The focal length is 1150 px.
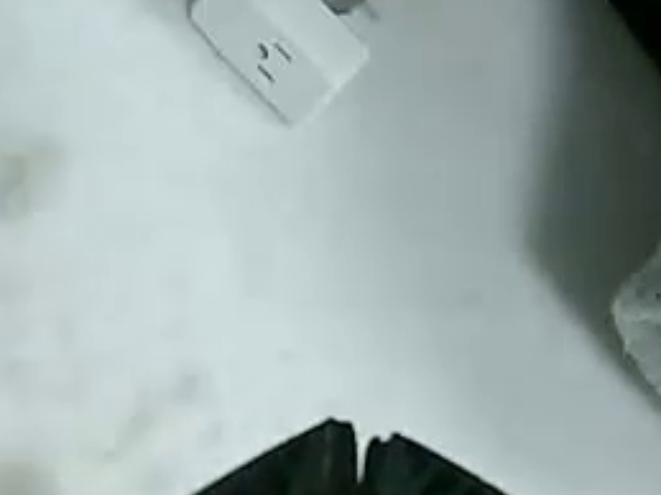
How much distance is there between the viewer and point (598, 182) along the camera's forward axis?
0.411 metres

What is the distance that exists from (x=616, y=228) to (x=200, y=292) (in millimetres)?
163

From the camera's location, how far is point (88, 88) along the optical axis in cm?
33.1

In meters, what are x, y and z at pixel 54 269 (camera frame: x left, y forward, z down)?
(0.071, 0.307, 0.006)

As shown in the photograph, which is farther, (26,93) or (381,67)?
(381,67)

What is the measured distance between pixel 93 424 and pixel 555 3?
242mm

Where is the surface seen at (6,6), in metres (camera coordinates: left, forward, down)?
(0.088, 0.328, -0.066)

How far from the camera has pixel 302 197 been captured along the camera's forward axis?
0.351 metres

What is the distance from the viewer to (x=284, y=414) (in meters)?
0.322

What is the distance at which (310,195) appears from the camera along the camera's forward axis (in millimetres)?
353

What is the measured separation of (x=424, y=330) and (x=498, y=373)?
0.029 m

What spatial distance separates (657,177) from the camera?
42.7 cm

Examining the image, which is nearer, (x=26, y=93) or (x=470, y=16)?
(x=26, y=93)

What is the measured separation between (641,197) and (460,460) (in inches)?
5.34

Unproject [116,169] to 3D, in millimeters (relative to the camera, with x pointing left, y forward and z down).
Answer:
(59, 325, -21)

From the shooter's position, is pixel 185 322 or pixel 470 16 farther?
pixel 470 16

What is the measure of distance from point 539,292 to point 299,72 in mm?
108

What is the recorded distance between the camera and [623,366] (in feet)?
1.265

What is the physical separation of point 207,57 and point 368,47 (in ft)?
0.194

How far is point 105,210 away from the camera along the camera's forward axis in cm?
31.9

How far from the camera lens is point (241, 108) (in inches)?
13.84
